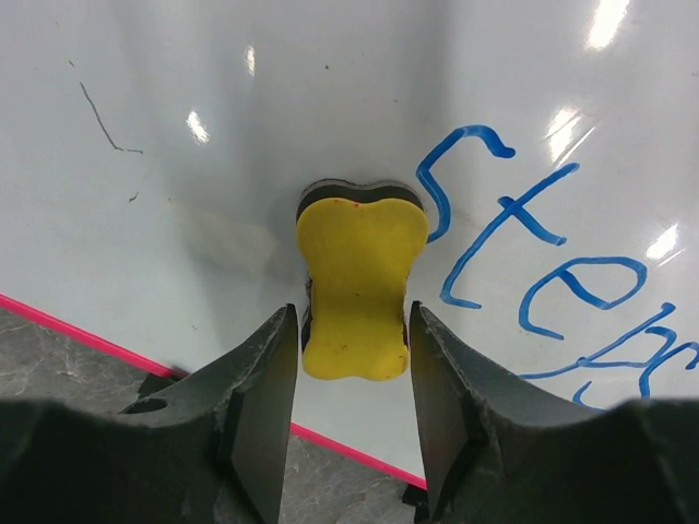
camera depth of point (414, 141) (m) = 0.139
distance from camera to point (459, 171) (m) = 0.144
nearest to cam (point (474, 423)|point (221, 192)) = point (474, 423)
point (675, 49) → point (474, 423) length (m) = 0.122
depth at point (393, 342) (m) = 0.149
